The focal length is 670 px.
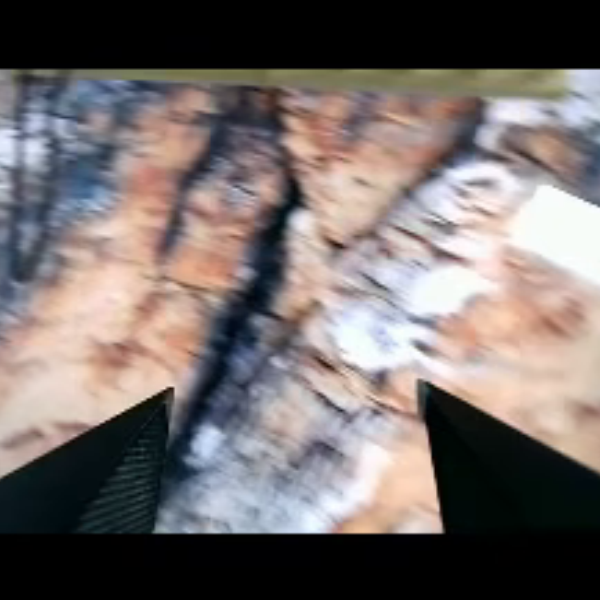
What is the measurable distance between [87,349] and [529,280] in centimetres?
24.8

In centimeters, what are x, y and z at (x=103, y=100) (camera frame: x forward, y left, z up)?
(39.2, 11.6, 11.8)

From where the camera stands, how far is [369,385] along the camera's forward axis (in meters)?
0.357

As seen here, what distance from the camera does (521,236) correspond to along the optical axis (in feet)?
1.200

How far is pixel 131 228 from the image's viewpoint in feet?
1.254

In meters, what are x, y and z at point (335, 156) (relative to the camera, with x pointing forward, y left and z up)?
(0.378, -0.020, 0.081)

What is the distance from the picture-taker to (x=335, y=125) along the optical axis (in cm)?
38.2

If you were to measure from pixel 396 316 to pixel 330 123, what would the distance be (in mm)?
117

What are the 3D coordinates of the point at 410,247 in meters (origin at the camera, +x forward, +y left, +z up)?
(0.368, -0.061, 0.029)

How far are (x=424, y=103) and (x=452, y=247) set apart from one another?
0.276 feet

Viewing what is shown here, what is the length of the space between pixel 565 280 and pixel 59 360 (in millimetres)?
283

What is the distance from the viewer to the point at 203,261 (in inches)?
14.82

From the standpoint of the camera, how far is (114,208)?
38.5cm

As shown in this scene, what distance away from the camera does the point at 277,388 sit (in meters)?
0.360

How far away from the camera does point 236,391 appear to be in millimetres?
362

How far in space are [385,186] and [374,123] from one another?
38 millimetres

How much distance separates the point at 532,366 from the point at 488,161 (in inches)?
4.53

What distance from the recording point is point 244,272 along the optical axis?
374 mm
